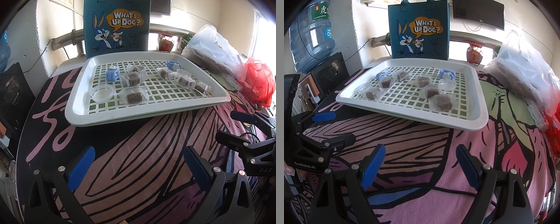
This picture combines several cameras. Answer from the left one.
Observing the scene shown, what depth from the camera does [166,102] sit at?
0.132m

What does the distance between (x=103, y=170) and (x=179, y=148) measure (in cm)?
10.2

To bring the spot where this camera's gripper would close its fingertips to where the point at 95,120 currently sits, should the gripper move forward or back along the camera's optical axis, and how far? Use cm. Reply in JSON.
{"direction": "back", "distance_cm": 1.9}

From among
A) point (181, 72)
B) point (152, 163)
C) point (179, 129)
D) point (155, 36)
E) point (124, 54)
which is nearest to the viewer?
point (152, 163)

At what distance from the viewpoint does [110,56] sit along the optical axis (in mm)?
273

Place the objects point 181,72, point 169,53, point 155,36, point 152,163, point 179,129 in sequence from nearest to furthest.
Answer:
point 152,163 < point 179,129 < point 181,72 < point 169,53 < point 155,36

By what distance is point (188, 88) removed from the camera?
0.195 meters

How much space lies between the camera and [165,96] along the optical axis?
0.598 feet

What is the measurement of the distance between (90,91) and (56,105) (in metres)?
0.084

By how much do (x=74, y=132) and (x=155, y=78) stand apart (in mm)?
197

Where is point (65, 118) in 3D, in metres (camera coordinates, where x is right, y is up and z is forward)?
(-0.127, -0.006, 0.152)

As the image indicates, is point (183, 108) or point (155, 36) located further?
point (155, 36)

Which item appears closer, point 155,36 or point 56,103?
point 56,103

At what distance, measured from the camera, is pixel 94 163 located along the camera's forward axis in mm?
112

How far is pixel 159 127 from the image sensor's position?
0.154 m

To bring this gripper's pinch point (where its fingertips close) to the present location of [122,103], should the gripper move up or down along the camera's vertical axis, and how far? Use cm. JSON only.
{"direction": "up", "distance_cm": 5.3}

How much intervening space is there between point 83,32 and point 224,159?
20.18 inches

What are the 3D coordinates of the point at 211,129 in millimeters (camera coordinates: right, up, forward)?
(127, -24, 153)

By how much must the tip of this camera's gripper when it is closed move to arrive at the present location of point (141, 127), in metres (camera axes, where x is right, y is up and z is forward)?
(0.004, 0.018, 0.021)

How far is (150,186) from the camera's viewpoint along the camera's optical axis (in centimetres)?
9.9

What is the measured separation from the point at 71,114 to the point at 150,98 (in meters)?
0.125

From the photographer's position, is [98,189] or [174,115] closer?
[98,189]

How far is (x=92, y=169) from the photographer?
0.350 ft

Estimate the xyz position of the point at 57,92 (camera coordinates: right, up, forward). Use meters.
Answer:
(-0.199, 0.057, 0.201)

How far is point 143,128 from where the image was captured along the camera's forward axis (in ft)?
0.494

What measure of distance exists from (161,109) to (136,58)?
24.2 centimetres

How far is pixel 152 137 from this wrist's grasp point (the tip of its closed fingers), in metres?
0.023
